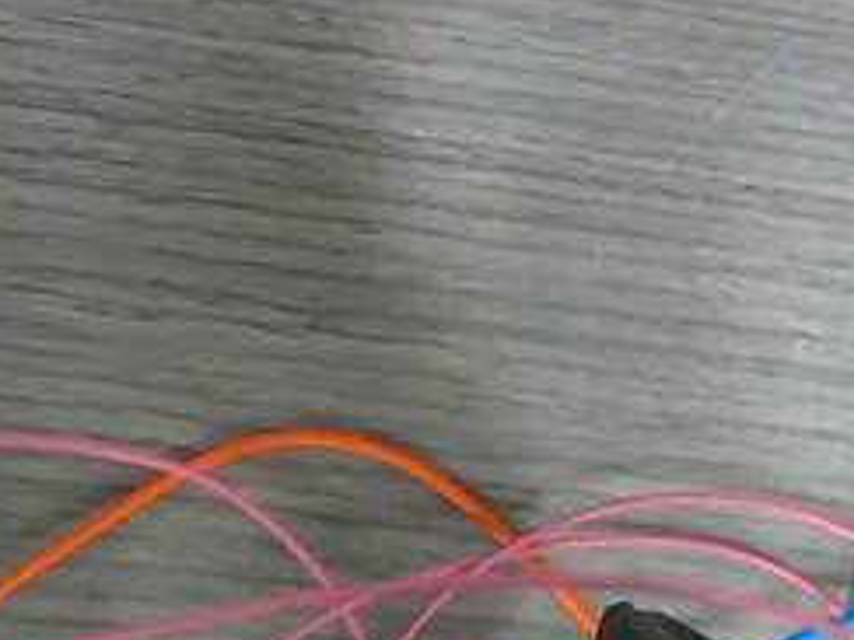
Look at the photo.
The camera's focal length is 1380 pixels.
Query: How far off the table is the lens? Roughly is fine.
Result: 155 mm
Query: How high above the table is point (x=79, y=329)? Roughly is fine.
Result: 0 mm
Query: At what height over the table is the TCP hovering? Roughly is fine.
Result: 19 mm
